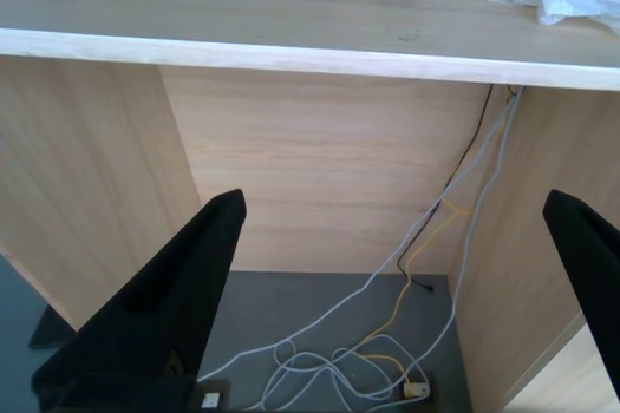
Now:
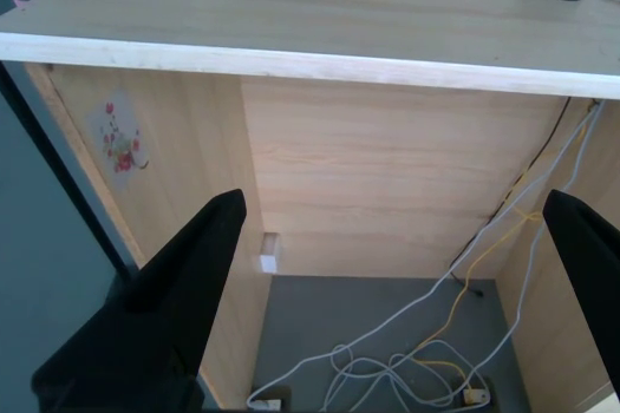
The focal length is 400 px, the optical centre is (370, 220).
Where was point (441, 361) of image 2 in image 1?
[382, 355]
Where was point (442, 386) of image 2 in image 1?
[382, 380]
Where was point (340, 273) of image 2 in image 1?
[291, 267]
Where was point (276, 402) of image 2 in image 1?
[215, 396]
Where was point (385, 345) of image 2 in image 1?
[329, 338]
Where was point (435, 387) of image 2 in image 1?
[375, 381]
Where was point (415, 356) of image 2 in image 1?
[358, 351]
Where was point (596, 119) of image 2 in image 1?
[515, 110]
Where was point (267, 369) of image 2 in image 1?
[209, 361]
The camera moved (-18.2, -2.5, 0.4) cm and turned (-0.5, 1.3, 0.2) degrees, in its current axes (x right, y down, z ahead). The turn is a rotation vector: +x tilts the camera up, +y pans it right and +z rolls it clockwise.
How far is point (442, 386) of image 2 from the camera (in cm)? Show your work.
Match in image 1: (382, 380)
Lens distortion: small
Corrected for the turn = (382, 380) rotated by (0.5, -1.3, -0.2) degrees = (373, 376)
Disparity in x = 373 − 442 = -69 px
Pixels from centre = 373 − 370 = 3 px
Depth = (focal length × move right − pixels from centre × move ahead) / disparity = (400 × (-18.2) − 3 × 0.4) / (-69) = (-7280 − 1.2) / (-69) = -7281.2 / (-69) = 105.5 cm
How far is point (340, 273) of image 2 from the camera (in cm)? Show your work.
Match in image 1: (291, 267)
Lens distortion: small
Corrected for the turn = (291, 267) rotated by (0.5, -1.3, -0.2) degrees = (282, 264)
Disparity in x = 282 − 340 = -58 px
Pixels from centre = 282 − 370 = -88 px
Depth = (focal length × move right − pixels from centre × move ahead) / disparity = (400 × (-18.2) − (-88) × 0.4) / (-58) = (-7280 − (-35.2)) / (-58) = -7244.8 / (-58) = 124.9 cm
